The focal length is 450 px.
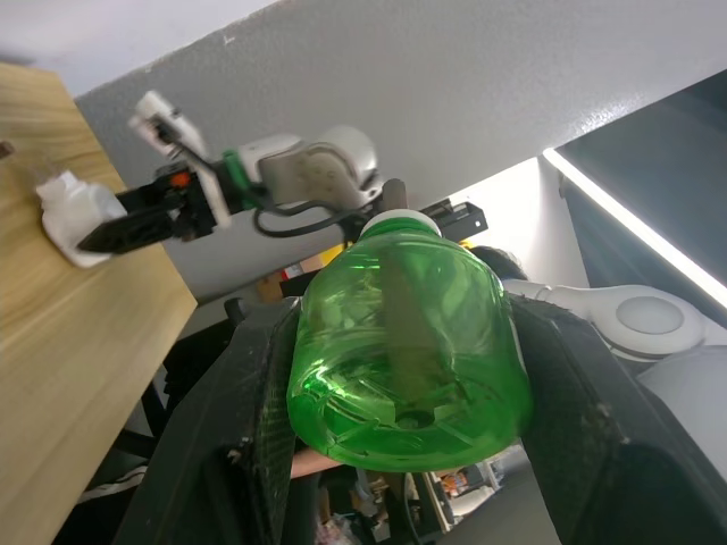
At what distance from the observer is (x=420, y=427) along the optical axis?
0.255 feet

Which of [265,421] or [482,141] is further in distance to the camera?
[482,141]

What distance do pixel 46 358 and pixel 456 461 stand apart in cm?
31.3

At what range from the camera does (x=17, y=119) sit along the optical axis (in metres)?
0.372

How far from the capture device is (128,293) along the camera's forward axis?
415 millimetres

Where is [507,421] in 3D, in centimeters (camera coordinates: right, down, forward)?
(2.4, 2.5, 7.5)

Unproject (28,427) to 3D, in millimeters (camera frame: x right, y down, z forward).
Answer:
(-201, 93, 265)

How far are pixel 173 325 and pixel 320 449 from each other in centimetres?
44.4

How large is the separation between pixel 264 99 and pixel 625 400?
70.8 cm

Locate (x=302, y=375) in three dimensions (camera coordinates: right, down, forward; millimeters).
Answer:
(-10, 17, 73)

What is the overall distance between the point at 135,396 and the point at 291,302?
0.346m

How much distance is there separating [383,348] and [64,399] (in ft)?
1.027

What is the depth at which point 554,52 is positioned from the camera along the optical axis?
0.796 meters

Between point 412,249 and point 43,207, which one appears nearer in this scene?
point 412,249

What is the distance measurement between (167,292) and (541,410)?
0.489m

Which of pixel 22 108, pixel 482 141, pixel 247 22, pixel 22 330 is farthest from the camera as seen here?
pixel 482 141

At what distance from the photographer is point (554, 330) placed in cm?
7.2

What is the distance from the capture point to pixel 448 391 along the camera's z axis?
7.3 centimetres

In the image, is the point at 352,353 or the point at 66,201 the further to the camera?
the point at 66,201

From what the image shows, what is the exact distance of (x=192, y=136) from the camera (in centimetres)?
36.1

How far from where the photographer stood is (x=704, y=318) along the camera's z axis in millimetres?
274

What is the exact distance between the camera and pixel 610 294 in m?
0.311

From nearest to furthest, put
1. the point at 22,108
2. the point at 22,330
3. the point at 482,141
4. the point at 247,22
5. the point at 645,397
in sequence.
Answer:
1. the point at 645,397
2. the point at 22,330
3. the point at 22,108
4. the point at 247,22
5. the point at 482,141
